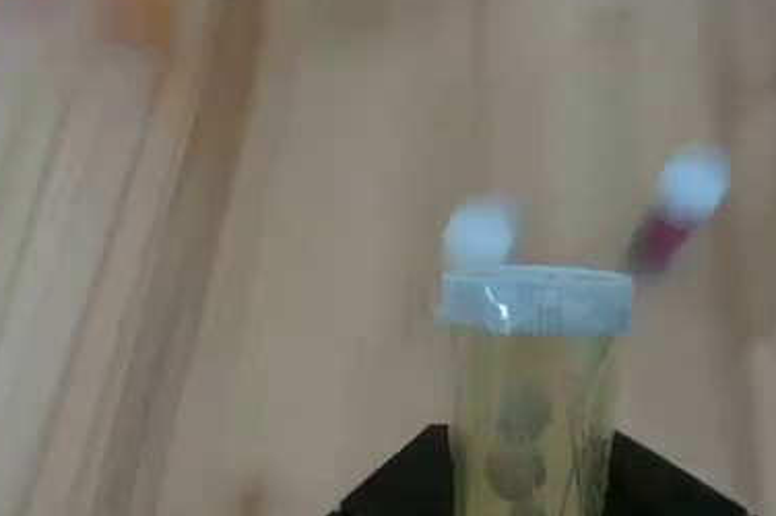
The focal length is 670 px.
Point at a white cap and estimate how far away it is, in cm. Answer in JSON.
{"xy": [481, 223], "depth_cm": 25.3}
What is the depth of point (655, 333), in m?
0.310
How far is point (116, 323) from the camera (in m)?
0.292
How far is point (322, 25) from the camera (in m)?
0.365
